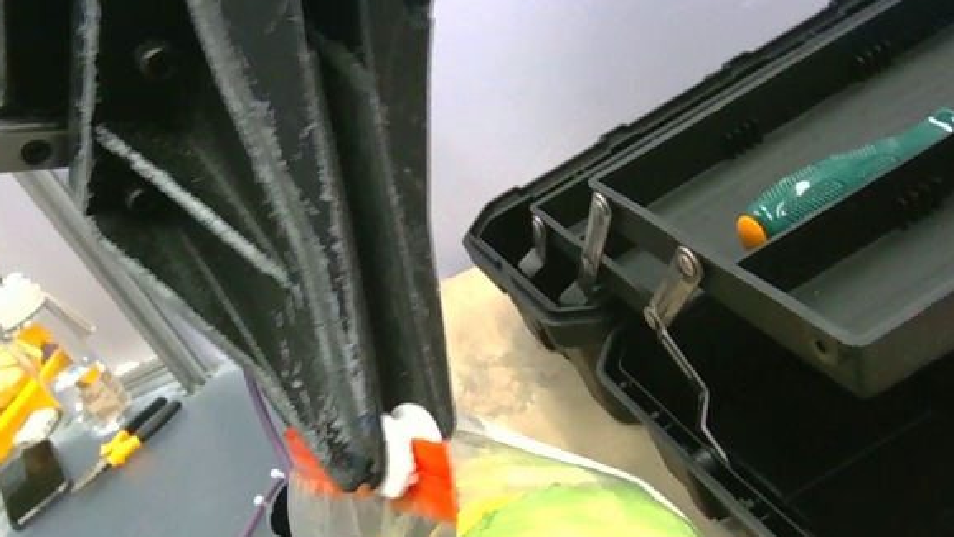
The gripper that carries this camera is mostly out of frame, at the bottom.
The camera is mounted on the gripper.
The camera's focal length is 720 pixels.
Left of the end effector or right of it, where's the green-handled screwdriver near column 847, row 171? Tell me briefly.
Pretty sure it's right.
depth of the green-handled screwdriver near column 847, row 171
Report lengths in inches. Tell me briefly.
I'd estimate 9.8 inches.
